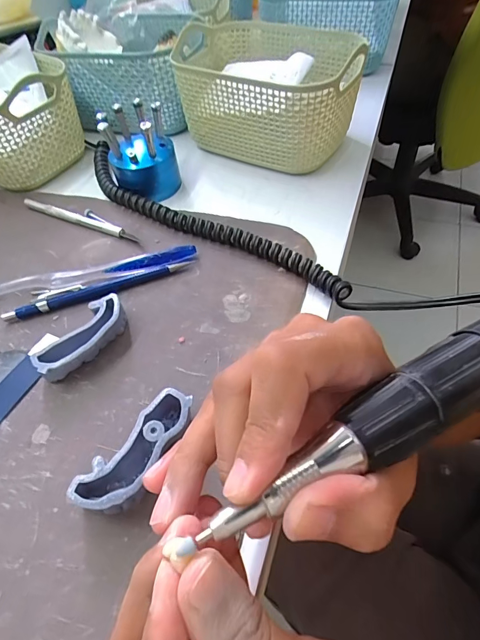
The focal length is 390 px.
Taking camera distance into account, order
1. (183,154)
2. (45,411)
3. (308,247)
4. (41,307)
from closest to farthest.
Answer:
(45,411) → (41,307) → (308,247) → (183,154)

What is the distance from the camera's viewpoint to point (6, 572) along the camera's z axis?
18.1 cm

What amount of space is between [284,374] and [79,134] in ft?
1.278

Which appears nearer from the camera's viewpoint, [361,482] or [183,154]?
[361,482]

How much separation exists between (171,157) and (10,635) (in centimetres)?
33.9

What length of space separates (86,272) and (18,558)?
0.185 m

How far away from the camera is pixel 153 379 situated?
0.787 feet

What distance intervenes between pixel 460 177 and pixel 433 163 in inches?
7.78

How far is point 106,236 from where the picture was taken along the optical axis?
0.326 metres

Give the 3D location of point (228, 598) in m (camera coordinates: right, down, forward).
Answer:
(-0.003, 0.080, 0.112)

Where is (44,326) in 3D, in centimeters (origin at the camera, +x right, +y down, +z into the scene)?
(-13.8, 0.5, 27.2)

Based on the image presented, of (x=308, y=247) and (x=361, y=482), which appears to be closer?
(x=361, y=482)

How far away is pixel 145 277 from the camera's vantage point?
0.289 m

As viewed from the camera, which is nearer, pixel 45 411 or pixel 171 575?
pixel 171 575

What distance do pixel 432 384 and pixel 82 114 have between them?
451 millimetres

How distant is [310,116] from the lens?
0.310m

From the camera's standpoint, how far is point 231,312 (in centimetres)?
26.8

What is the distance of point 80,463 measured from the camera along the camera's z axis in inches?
8.28

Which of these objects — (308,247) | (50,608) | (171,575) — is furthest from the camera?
(308,247)

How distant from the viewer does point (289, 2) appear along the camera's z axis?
42.9cm

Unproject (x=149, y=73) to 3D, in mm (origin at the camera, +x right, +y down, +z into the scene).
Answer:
(-87, -238, 371)

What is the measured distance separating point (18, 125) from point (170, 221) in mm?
161

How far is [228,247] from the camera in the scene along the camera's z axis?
30.9 cm
